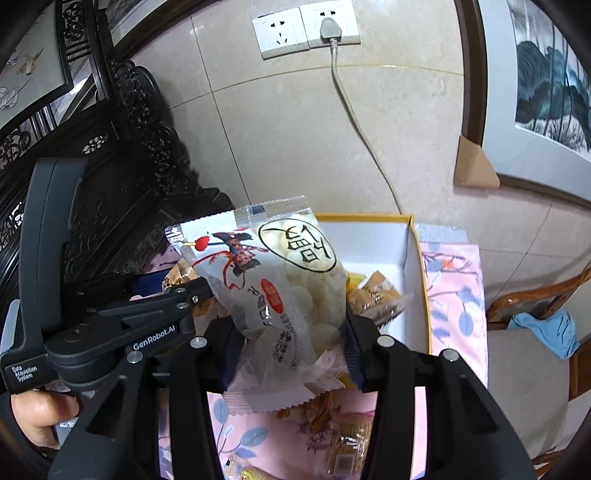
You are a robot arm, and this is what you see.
**Question:** What depth would a depth sensor at the camera report for the surface at (265, 80)? (Unit: cm)
**Answer:** 33.2

**Question:** Could you tell me how far apart the surface at (125, 263) and the surface at (124, 117) really are? (Unit: cm)
**Answer:** 33.6

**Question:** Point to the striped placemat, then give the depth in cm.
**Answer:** No striped placemat in this image

**Question:** Give me the range from the camera to the box located at (413, 280). (Unit: cm)
**Answer:** 27.8

